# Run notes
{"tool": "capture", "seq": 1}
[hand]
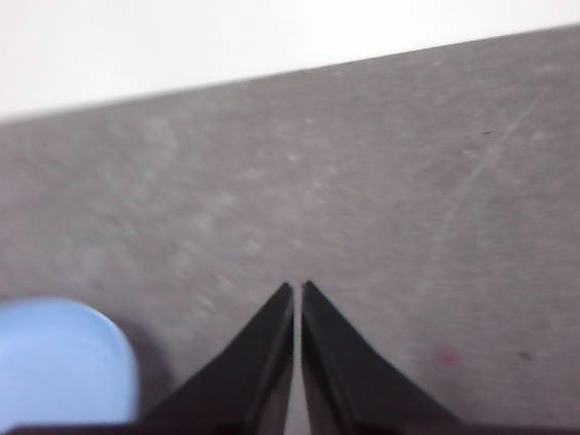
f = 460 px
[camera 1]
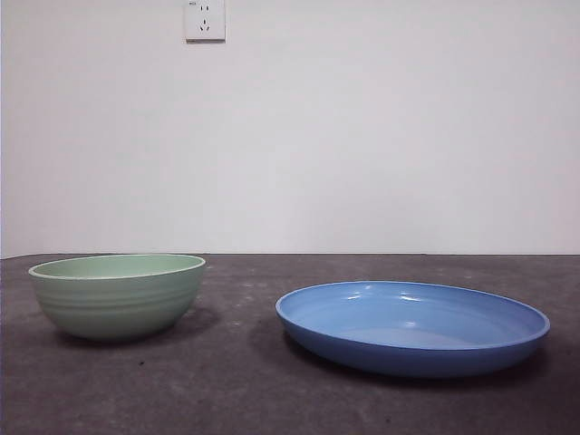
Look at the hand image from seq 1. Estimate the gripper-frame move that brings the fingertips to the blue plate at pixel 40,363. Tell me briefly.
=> The blue plate at pixel 40,363 is 16.3 cm left, 14.0 cm down and 13.2 cm forward.
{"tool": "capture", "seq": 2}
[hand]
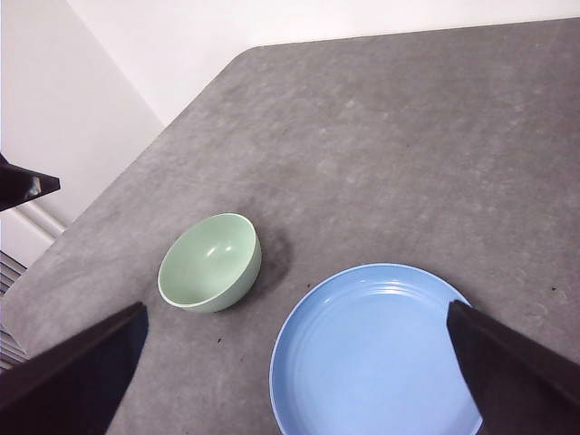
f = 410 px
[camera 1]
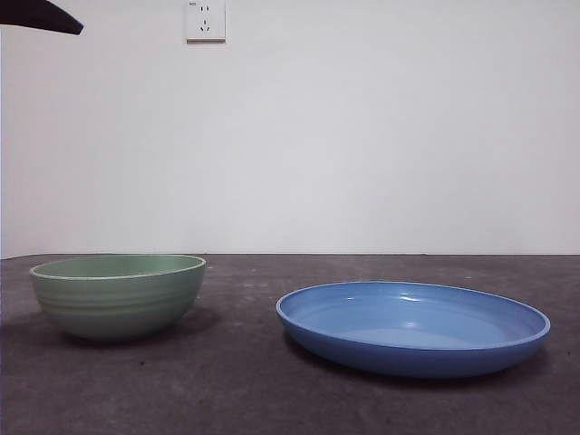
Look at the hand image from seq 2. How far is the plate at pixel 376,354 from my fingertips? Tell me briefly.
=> That's about 29.4 cm.
